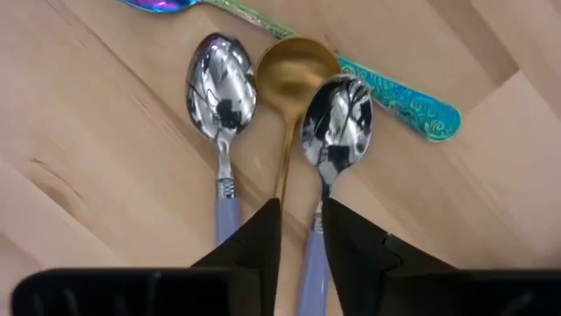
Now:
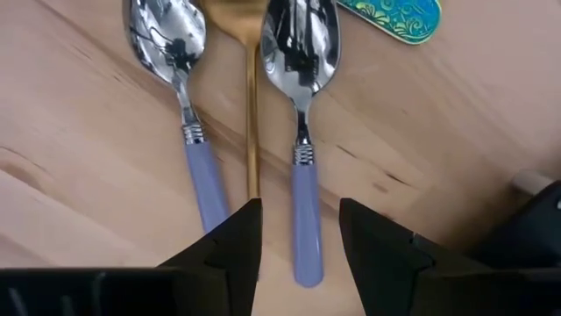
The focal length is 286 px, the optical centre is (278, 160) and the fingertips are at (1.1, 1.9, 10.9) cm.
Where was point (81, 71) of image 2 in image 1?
[137, 116]
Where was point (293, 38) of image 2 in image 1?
[331, 131]
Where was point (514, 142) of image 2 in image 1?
[515, 238]
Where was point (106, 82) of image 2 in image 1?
[157, 131]
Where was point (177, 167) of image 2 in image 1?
[204, 215]
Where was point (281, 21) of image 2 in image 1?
[322, 118]
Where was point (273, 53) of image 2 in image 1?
[311, 140]
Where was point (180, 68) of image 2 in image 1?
[224, 128]
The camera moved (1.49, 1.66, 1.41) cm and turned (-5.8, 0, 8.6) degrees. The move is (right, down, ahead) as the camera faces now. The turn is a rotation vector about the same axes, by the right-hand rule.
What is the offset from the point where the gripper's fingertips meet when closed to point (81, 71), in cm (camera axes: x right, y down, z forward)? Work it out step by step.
In image 1: (137, 116)
Lens distortion: small
With the camera's turn undone = (137, 116) rotated by (5.8, 0, -8.6) degrees = (127, 108)
Shift in x = 127 - 81 = 46 px
Pixels from centre = 127 - 278 = -151 px
Depth = (focal length · move right - pixels from centre · move ahead) / shift = (286 · 1.49 - (-151) · 1.41) / 46 = (426.14 - (-212.91)) / 46 = 639.05 / 46 = 13.9 cm
Right of the camera = (x - centre x) · depth / focal length = (81 - 278) · 13.9 / 286 = -9.6 cm
Down from the camera = (y - centre y) · depth / focal length = (71 - 160) · 13.9 / 286 = -4.3 cm
From the fingertips = (right, down, depth) - fingertips = (-9.6, -4.3, 13.9) - (1.1, 1.9, 10.9) = (-10.7, -6.2, 3.0) cm
Between the fingers? no
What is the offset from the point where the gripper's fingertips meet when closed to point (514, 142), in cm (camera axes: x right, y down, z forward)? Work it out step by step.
In image 1: (515, 238)
Lens distortion: small
With the camera's turn undone = (515, 238) rotated by (5.8, 0, -8.6) degrees = (518, 172)
Shift in y = 172 - 142 = 30 px
Pixels from centre = 172 - 160 = 12 px
Depth = (focal length · move down - pixels from centre · move ahead) / shift = (286 · 1.66 - 12 · 1.41) / 30 = (474.76 - 16.92) / 30 = 457.84 / 30 = 15.3 cm
Right of the camera ≈ 12.8 cm
Down from the camera ≈ -1.0 cm
From the fingertips = (right, down, depth) - fingertips = (12.8, -1.0, 15.3) - (1.1, 1.9, 10.9) = (11.7, -2.9, 4.4) cm
Between the fingers? no
